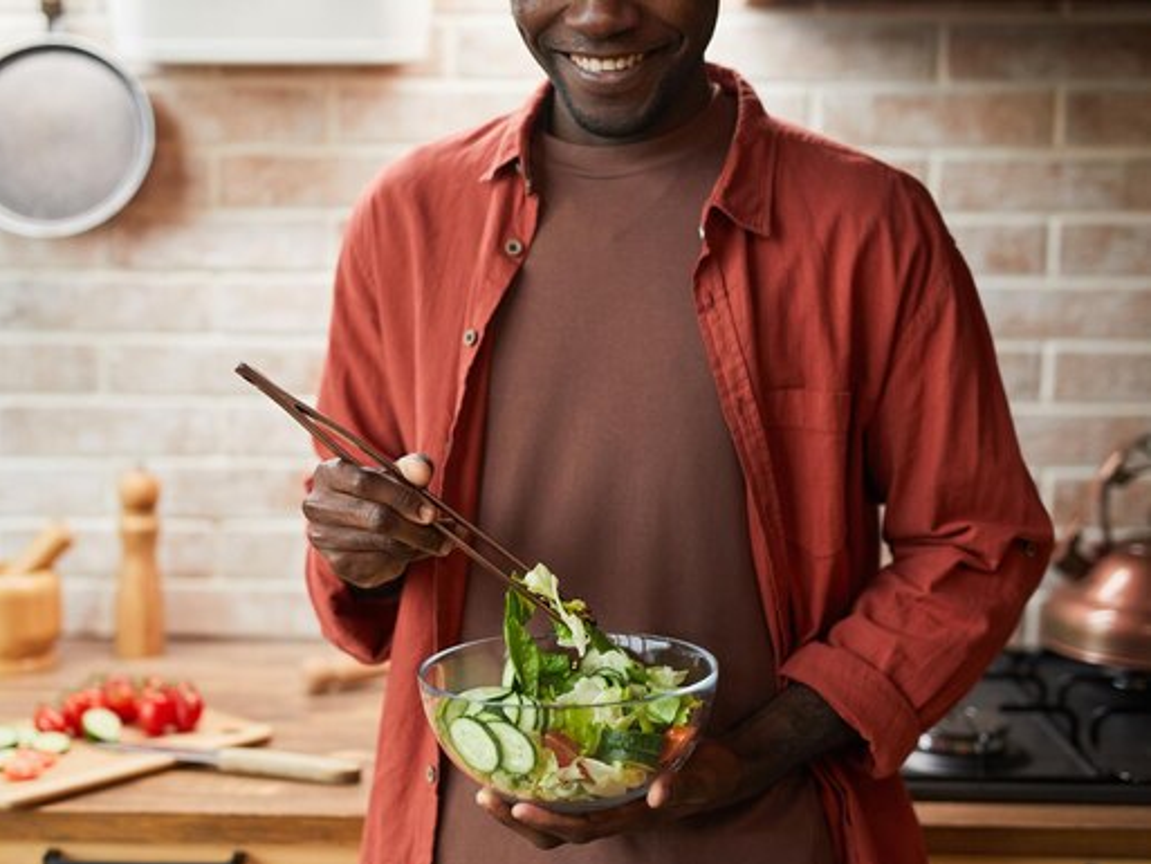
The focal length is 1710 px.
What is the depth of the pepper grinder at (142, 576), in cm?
226.2
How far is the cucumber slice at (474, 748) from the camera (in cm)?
128.3
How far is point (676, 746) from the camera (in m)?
1.31
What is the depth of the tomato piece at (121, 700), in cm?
198.8
